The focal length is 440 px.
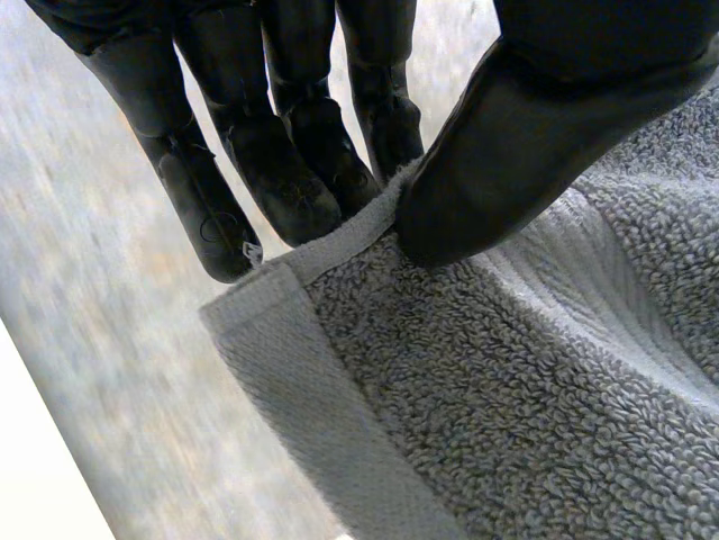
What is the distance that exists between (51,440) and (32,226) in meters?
0.246

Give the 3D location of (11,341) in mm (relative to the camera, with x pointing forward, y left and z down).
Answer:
(496, 396, 77)

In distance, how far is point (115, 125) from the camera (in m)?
0.542

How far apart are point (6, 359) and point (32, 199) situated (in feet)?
0.607

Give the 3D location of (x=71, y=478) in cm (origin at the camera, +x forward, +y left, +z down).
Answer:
(48.8, 32.3, 22.9)

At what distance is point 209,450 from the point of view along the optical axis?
20.98 inches

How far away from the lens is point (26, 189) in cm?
51.3

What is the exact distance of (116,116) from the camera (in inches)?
21.36

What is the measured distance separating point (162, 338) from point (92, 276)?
10.9 centimetres

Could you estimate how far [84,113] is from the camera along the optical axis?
0.535m

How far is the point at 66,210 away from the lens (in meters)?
0.521

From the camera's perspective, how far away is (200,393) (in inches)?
21.14

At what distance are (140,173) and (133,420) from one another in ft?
0.977

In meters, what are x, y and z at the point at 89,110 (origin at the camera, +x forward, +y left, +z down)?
(0.536, 0.333, -0.200)

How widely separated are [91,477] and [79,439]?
0.046m

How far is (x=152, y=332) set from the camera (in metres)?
0.531

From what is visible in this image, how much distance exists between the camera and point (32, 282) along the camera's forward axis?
50.6 cm

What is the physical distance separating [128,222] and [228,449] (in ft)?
0.996
